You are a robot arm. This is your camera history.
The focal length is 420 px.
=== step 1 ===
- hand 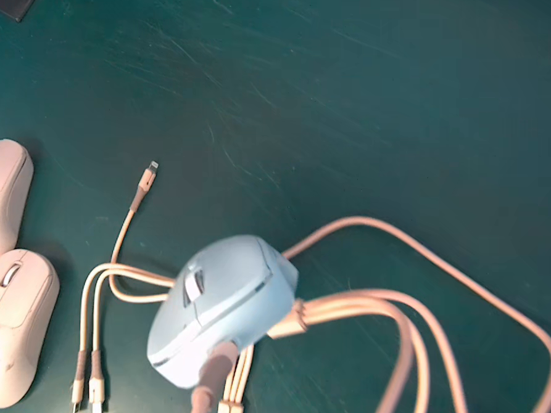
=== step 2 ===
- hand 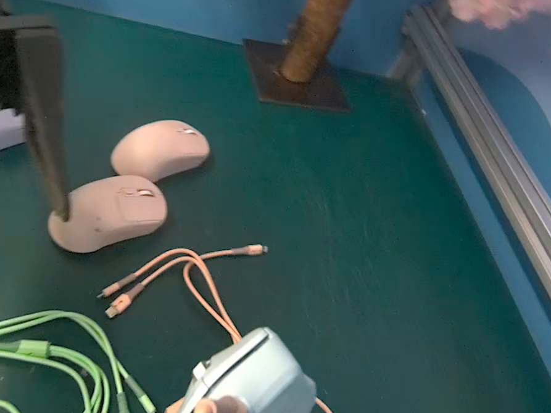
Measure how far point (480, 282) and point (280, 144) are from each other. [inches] approx 11.5 in
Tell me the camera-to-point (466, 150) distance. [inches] 26.2 in, roughly.
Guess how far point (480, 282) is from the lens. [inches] Roughly 22.6 in.
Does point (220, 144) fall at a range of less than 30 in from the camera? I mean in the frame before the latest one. Yes
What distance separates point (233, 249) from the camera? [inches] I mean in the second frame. Its depth is about 17.3 in.
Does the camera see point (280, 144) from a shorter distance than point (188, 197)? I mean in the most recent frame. No
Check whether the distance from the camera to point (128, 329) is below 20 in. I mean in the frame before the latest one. Yes
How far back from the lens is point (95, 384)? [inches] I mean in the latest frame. Around 11.5 in.
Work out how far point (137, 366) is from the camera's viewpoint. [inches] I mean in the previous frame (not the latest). That's 10.6 in.
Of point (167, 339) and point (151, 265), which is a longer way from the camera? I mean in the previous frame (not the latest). Point (151, 265), by depth.
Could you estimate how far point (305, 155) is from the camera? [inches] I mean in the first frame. Point (305, 155) sits about 11.8 in away.
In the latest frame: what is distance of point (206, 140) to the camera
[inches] Estimated at 20.8 in.
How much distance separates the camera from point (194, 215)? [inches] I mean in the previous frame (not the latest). 11.7 in, roughly.
